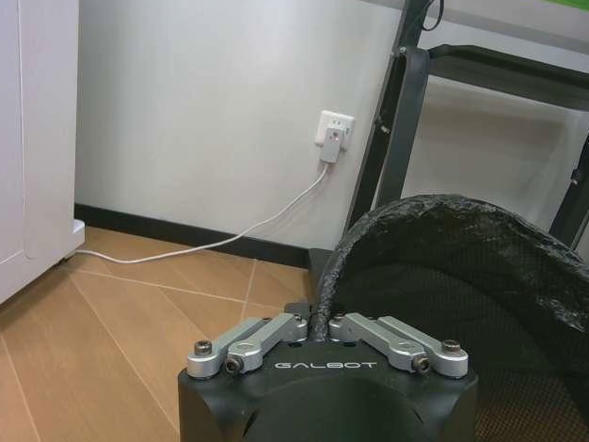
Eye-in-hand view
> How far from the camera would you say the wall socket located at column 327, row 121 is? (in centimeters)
92.5 centimeters
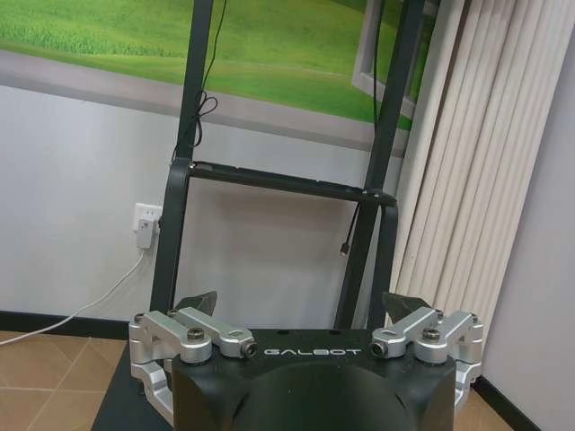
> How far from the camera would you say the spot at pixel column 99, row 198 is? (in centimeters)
97.2 centimeters
